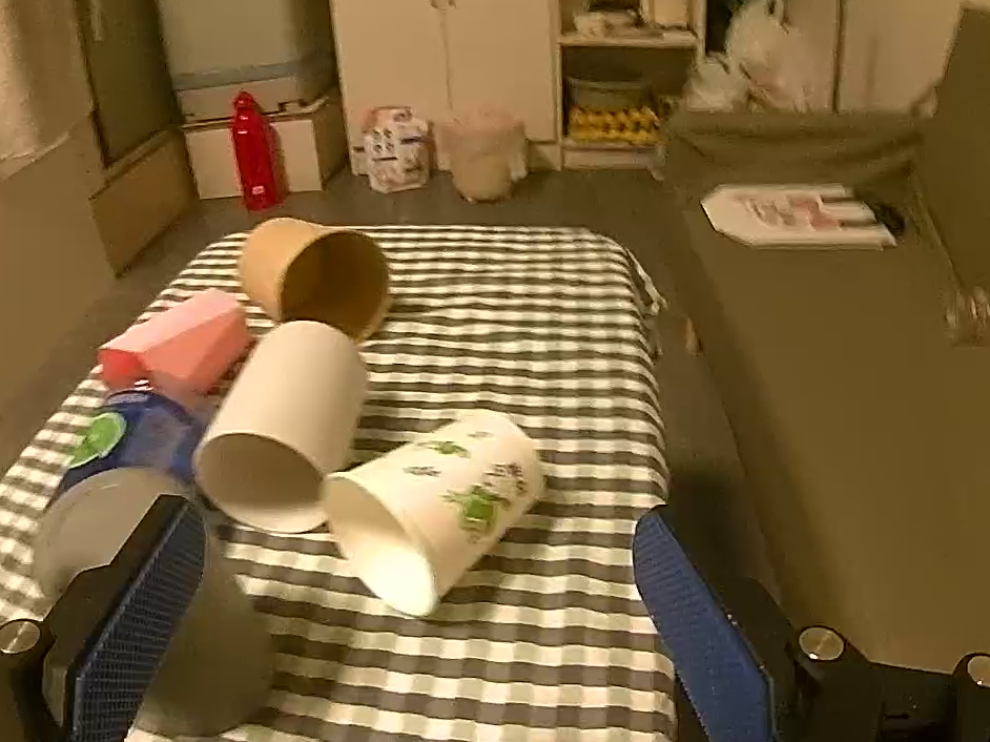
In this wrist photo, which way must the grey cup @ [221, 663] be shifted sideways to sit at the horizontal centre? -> right
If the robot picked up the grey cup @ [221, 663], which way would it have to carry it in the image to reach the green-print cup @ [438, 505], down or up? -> up
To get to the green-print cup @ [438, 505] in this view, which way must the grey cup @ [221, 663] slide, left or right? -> right
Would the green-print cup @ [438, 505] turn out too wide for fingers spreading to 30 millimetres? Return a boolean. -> true
